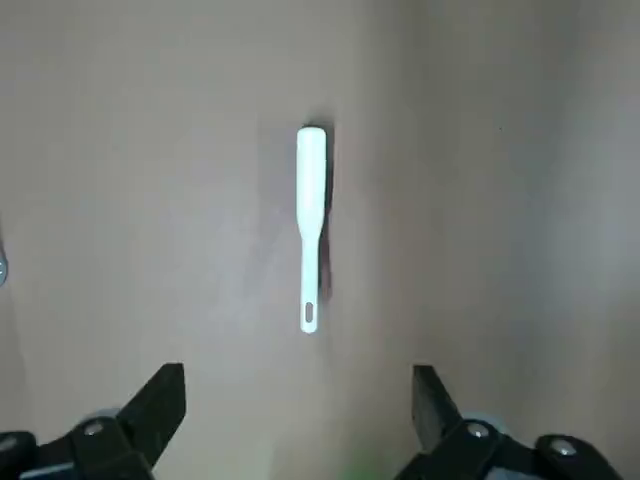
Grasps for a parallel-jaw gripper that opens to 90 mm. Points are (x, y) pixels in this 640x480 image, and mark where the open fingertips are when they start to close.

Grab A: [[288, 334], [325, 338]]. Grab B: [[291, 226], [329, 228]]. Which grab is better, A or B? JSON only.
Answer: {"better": "B", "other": "misses"}

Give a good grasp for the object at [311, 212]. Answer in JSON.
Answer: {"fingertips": [[291, 226], [329, 227]]}

